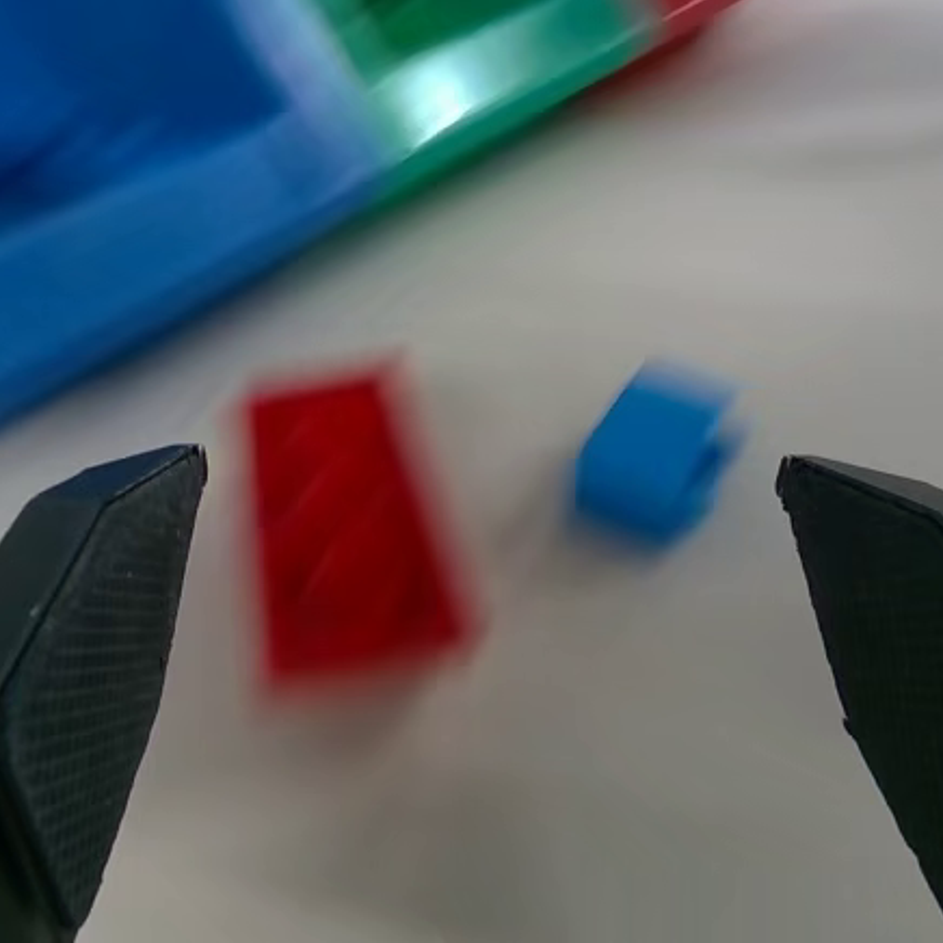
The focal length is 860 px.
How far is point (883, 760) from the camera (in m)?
0.079
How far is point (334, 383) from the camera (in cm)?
16.9
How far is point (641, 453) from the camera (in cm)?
15.4
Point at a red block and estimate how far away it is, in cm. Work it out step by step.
Pixel: (355, 526)
Opposite edges: (252, 536), (442, 519)
Size in the image = sqrt((442 - 252)**2 + (536 - 519)**2) = 191 px
Real size ~ 3.1 cm
Distance = focal length * real size / size in the image = 860 * 3.1 / 191 = 14.0 cm
